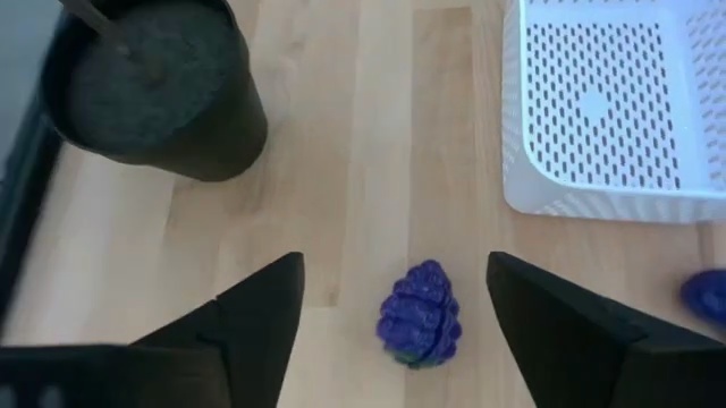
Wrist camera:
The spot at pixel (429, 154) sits 27.3 centimetres from the camera.
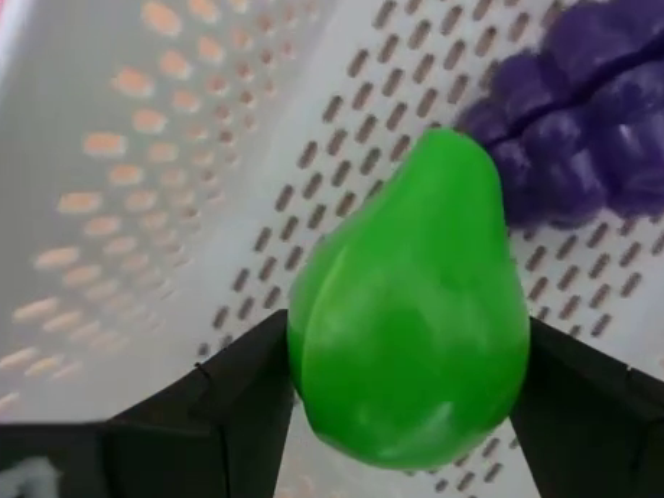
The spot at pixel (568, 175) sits 9.7 centimetres from the camera.
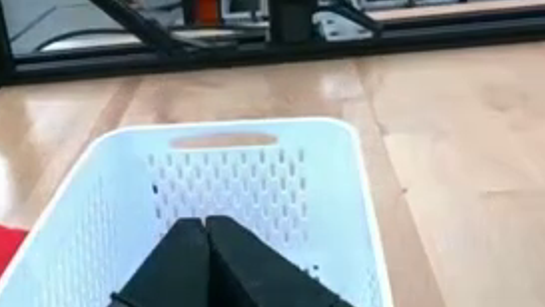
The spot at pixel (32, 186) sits 50.0 centimetres from the camera.
